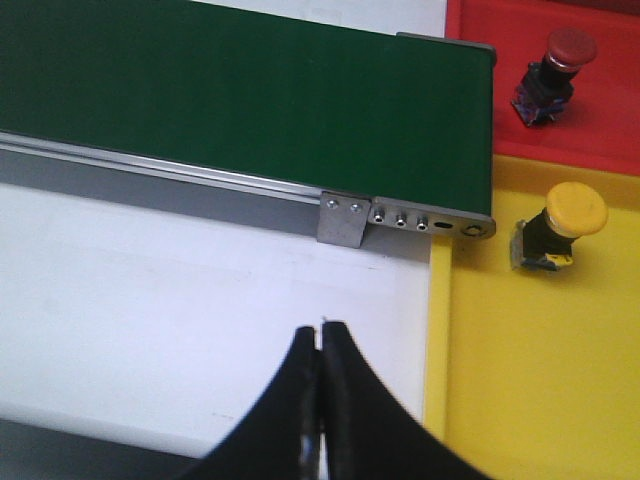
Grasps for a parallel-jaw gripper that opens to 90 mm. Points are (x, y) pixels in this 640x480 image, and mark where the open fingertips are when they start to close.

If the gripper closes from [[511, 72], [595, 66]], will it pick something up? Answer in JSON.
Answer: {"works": true}

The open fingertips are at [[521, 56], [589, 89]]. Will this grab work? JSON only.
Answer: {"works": true}

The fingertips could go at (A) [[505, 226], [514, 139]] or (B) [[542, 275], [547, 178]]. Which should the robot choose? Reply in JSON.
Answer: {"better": "B", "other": "misses"}

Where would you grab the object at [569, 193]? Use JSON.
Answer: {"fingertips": [[520, 199], [594, 259]]}

